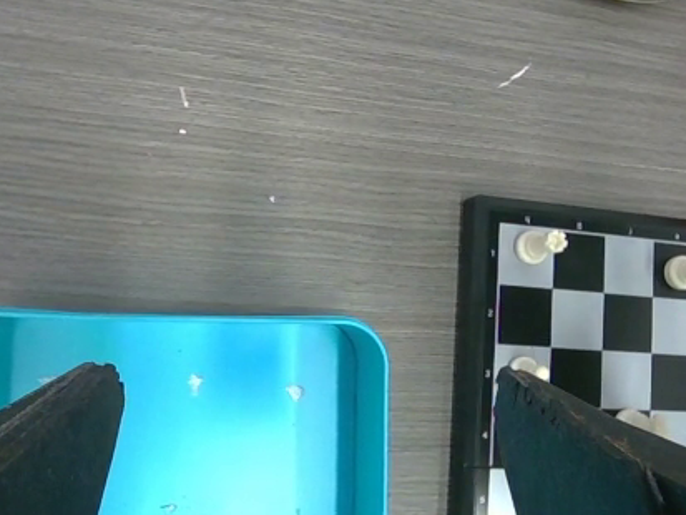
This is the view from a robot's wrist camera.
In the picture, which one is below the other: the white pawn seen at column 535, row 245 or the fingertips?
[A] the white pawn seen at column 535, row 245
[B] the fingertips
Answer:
[B] the fingertips
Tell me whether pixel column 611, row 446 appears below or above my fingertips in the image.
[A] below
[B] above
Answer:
[A] below
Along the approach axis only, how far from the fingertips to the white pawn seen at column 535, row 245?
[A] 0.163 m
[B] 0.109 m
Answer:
[A] 0.163 m
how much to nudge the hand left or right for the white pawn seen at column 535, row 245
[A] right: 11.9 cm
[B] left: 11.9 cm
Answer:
[A] right: 11.9 cm
